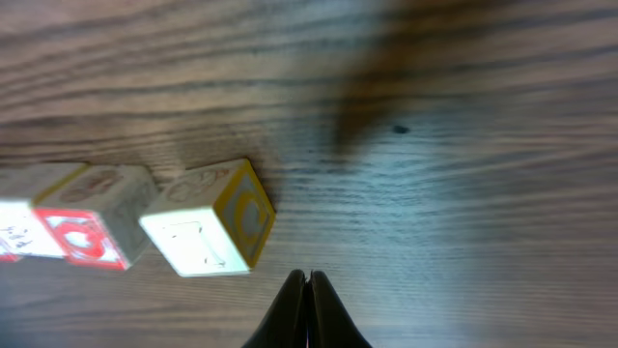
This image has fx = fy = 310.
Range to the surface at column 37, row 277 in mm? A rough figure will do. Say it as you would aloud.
Two hundred thirteen millimetres.
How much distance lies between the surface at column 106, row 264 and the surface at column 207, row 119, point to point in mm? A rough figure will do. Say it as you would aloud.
Seventy millimetres.
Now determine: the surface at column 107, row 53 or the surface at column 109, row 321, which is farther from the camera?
The surface at column 109, row 321.
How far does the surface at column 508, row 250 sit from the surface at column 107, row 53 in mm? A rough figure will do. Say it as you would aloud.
One hundred fifty-seven millimetres.
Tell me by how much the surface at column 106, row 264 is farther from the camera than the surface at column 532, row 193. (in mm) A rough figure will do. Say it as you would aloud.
Twenty-two millimetres.
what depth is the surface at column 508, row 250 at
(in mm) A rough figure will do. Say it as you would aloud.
One hundred fourteen millimetres.
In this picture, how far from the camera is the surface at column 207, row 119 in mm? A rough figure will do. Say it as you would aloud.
One hundred ten millimetres.
